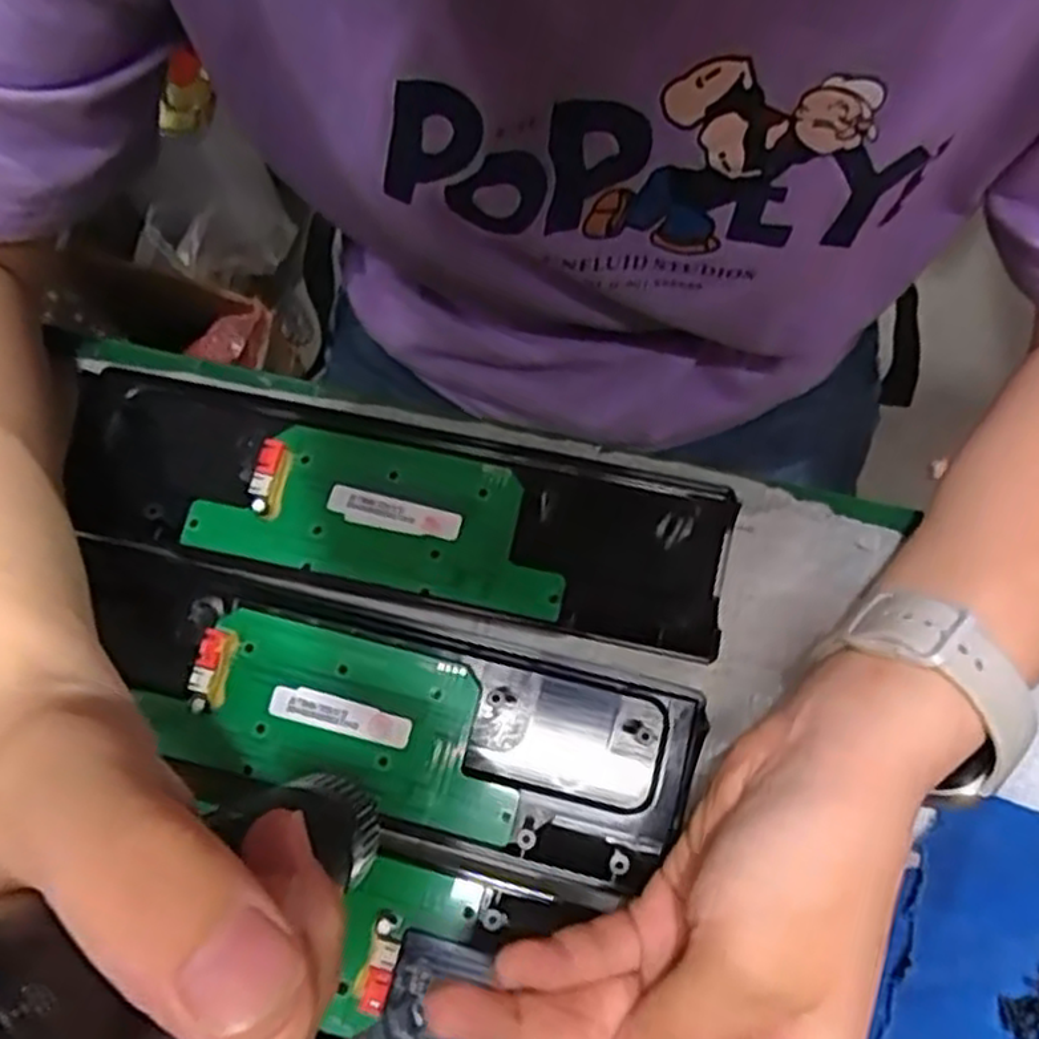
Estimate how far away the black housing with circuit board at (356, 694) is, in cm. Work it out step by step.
Edges: (100, 628), (698, 764)
True size: about 21.1 cm
Size in pixels = sqrt((698 - 100)^2 + (764 - 628)^2) = 613 px
Focal length: about 870 px
Distance = focal length * true size / size in pixels = 870 * 21.1 / 613 = 29.9 cm
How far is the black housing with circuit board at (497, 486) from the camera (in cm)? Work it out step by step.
Edges: (72, 430), (721, 567)
True size: about 24.4 cm
Size in pixels = sqrt((721 - 72)^2 + (567 - 430)^2) = 663 px
Distance = focal length * true size / size in pixels = 870 * 24.4 / 663 = 32.0 cm
